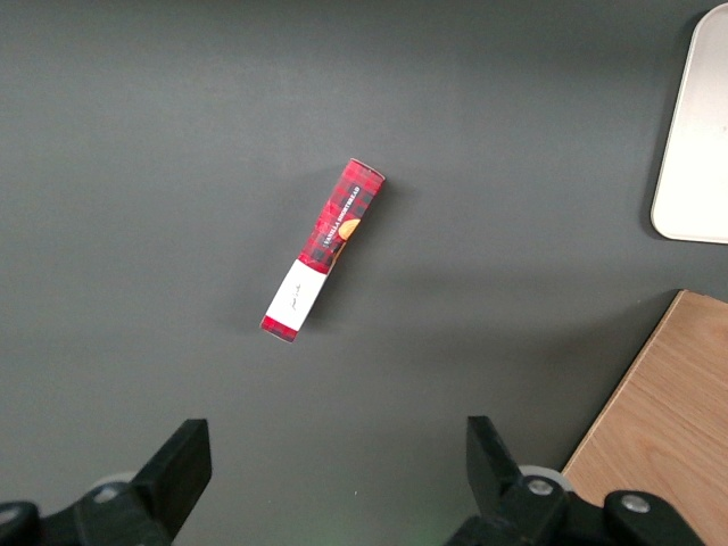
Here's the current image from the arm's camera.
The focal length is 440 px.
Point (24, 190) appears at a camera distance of 21.1 in.
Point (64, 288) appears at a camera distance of 22.2 in.
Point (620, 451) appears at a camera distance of 21.8 in.
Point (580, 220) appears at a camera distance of 21.8 in.
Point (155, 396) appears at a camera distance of 23.8 in.
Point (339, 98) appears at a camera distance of 20.1 in.
